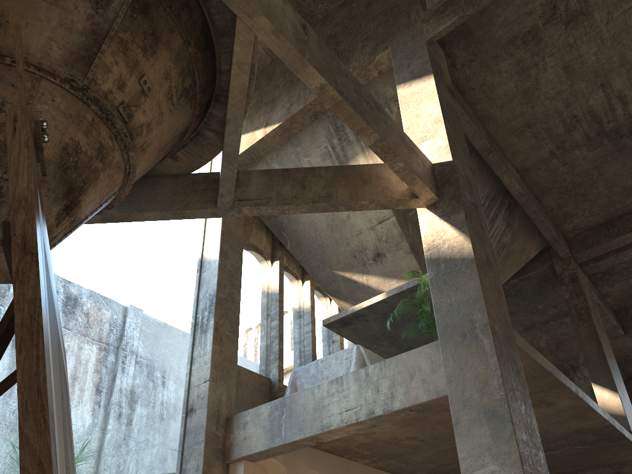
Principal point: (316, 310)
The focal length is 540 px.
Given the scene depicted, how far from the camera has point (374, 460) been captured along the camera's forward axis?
10239 millimetres

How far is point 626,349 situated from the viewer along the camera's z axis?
17.8 meters

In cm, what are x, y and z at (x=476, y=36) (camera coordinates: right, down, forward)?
(264, -449, 890)

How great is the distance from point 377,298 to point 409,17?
4684 mm

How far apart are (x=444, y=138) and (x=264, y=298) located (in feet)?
139

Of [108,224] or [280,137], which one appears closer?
[280,137]

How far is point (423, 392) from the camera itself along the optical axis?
6.40 meters

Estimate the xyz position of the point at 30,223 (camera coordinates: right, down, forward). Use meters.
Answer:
(-0.30, -0.09, 0.57)

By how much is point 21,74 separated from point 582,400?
8.37m

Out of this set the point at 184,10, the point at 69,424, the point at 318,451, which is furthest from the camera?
the point at 318,451

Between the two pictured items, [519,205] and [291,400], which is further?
[519,205]

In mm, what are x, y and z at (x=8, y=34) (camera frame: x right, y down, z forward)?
(-2372, -2129, 4182)

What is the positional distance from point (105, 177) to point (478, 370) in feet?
13.3

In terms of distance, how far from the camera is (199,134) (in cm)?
667

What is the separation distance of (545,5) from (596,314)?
732cm

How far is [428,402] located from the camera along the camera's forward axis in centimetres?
634

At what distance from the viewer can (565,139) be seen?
10.8 m

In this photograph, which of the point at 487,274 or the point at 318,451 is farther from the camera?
the point at 318,451

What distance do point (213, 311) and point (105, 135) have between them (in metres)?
4.86

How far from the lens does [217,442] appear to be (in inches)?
325

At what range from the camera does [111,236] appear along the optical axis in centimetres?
2529

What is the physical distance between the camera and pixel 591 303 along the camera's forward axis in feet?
42.7

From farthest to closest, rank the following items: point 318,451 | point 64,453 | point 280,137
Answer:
point 280,137, point 318,451, point 64,453
